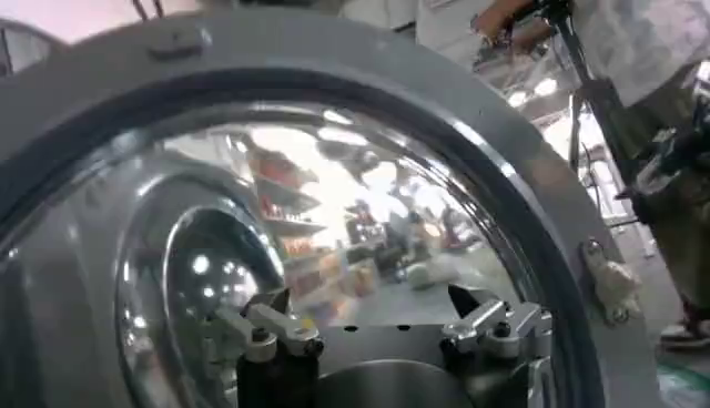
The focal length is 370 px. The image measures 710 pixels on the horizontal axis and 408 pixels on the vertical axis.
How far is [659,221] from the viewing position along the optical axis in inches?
41.81

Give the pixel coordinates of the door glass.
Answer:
(333, 189)
